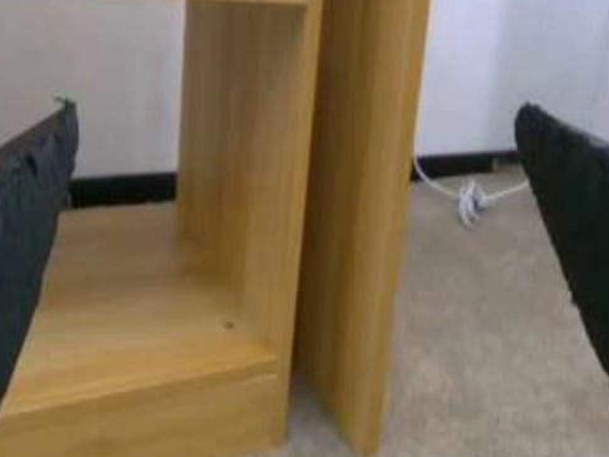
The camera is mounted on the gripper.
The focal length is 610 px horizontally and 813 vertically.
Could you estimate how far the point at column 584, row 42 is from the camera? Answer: 70.0 in
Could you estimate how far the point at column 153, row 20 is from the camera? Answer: 44.9 in
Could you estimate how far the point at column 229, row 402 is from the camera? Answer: 27.6 in
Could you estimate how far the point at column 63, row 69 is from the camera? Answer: 42.8 in
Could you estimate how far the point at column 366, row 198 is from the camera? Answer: 27.4 in
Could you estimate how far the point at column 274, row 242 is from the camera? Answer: 27.5 in
